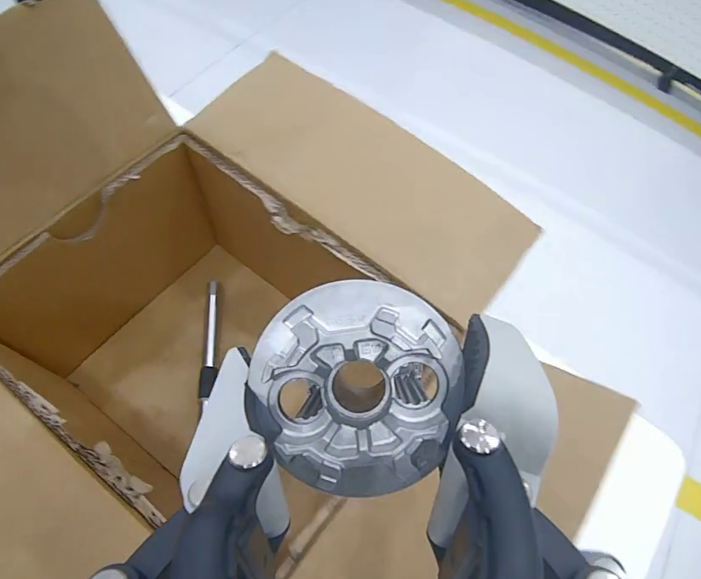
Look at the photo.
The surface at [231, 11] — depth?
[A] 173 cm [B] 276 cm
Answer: A
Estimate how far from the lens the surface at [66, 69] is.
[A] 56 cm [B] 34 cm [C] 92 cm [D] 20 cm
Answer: B
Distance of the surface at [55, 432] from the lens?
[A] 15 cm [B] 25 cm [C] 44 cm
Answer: B
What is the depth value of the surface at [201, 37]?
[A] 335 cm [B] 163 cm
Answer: B
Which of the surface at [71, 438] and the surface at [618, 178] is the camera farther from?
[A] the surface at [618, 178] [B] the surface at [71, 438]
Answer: A
